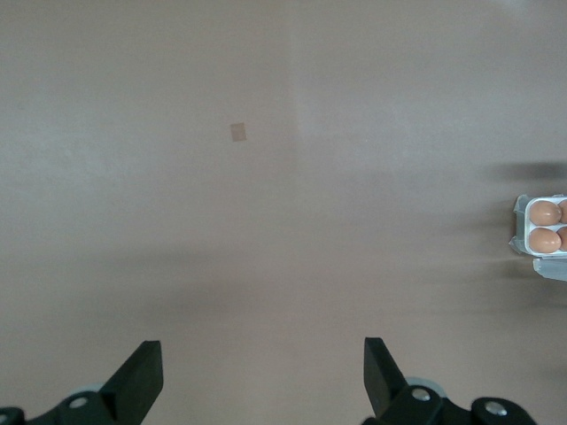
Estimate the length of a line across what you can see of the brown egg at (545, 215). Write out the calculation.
True size ~ 3.9 cm
Endpoints: (545, 201), (545, 225)
Size in the image = 225 - 201 = 24 px
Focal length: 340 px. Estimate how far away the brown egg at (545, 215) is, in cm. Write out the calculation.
Depth = focal length * true size / size in the image = 340 * 3.9 / 24 = 55.2 cm
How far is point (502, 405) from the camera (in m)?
0.094
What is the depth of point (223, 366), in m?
0.621
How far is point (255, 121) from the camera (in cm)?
57.9
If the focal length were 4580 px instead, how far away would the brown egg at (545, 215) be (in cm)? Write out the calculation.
Depth = focal length * true size / size in the image = 4580 * 3.9 / 24 = 744.2 cm
